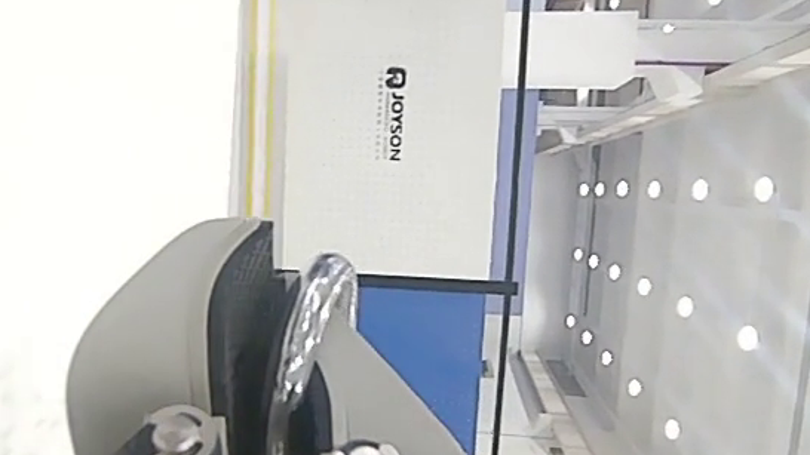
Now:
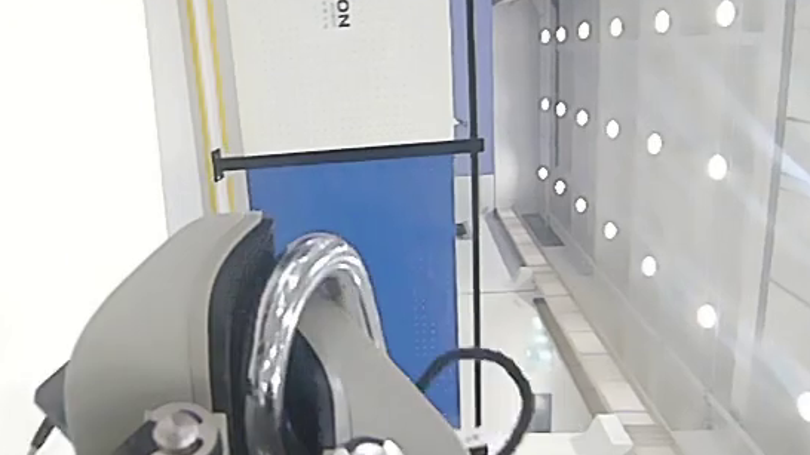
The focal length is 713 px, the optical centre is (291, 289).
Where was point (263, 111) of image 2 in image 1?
[308, 227]
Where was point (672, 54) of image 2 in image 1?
[709, 221]
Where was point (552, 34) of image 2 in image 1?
[591, 189]
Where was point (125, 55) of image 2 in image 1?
[211, 176]
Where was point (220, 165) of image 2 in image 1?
hidden
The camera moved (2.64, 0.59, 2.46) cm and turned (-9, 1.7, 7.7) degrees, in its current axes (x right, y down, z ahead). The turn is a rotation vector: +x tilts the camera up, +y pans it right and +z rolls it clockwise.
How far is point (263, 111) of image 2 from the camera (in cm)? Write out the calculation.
Match in image 1: (308, 227)
Lens distortion: small
Corrected for the turn = (308, 227) rotated by (9, -1.7, -7.7) degrees = (271, 112)
Shift in x = 271 - 263 = 8 px, too small to triangulate
Depth by eye ≈ 303.6 cm
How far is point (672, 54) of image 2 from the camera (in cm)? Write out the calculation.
Match in image 1: (709, 221)
Lens distortion: small
Corrected for the turn = (709, 221) rotated by (9, -1.7, -7.7) degrees = (674, 52)
Shift in x = 674 - 672 = 2 px, too small to triangulate
Depth by eye ≈ 538.2 cm
